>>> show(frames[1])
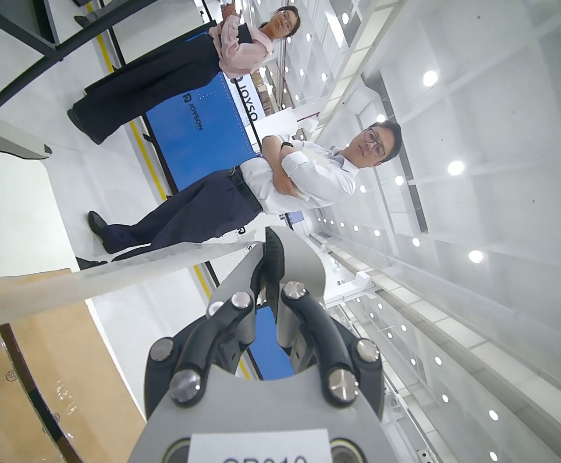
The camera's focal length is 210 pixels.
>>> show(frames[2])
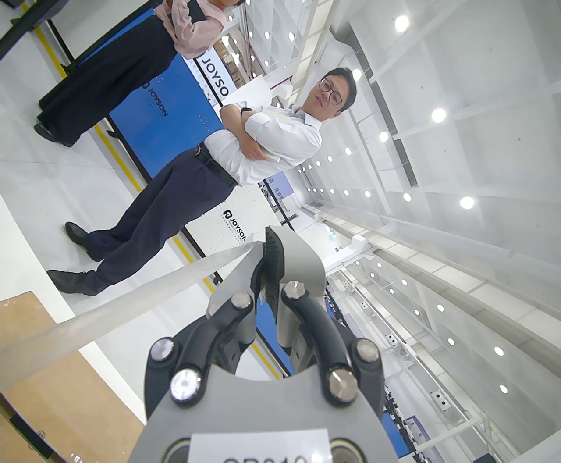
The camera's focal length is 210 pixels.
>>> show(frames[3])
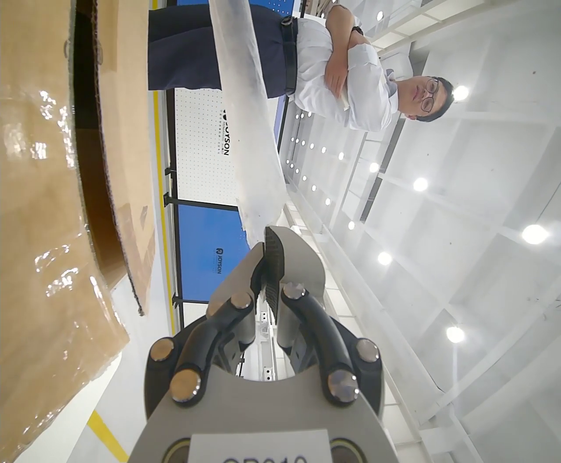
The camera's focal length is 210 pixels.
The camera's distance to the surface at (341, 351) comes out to 6.4 cm.
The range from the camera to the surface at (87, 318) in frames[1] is 29.0 cm.
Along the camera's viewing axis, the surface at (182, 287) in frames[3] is 289.7 cm out.
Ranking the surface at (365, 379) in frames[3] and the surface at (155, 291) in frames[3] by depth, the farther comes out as the surface at (155, 291) in frames[3].
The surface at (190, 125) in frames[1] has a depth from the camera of 185.3 cm.
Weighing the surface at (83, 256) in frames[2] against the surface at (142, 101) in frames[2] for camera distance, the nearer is the surface at (83, 256) in frames[2].
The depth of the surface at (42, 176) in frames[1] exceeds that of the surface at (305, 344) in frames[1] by 36.8 cm.
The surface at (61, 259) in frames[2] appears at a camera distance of 101.3 cm.
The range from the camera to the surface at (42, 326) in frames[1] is 23.1 cm.
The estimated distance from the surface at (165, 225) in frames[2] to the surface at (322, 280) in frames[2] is 98.4 cm.
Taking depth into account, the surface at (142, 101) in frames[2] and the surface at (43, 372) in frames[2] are 208.4 cm apart.
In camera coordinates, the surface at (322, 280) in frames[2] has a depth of 9.5 cm.
